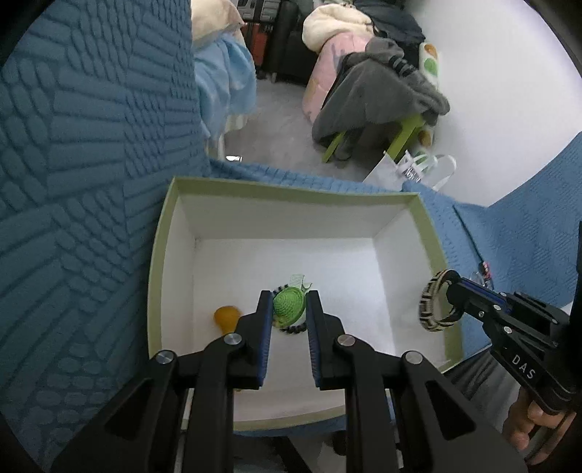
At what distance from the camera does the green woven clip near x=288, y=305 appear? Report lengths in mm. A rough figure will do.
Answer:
about 123 mm
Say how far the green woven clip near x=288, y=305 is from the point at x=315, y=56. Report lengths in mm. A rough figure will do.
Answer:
about 1472 mm
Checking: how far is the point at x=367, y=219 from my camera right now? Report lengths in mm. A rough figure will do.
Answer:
about 238 mm
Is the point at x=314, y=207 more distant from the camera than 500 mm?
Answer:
no
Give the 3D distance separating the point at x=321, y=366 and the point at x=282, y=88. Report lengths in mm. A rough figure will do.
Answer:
about 1574 mm
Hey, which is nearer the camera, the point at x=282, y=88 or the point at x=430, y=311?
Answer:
the point at x=430, y=311
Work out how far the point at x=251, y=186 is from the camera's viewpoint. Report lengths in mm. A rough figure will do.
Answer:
about 173 mm
